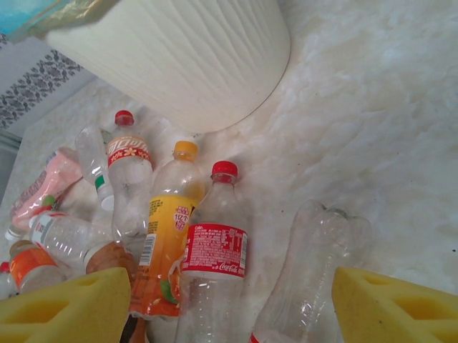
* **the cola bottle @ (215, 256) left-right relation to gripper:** left
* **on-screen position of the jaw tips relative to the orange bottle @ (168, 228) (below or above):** below
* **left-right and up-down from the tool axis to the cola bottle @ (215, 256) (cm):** left 1.3, down 11.0
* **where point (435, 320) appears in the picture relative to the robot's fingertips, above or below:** below
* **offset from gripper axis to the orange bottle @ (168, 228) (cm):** left 6.5, down 11.1
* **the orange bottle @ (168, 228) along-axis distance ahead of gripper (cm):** 17.8
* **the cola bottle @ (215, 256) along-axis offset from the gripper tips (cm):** 13.3
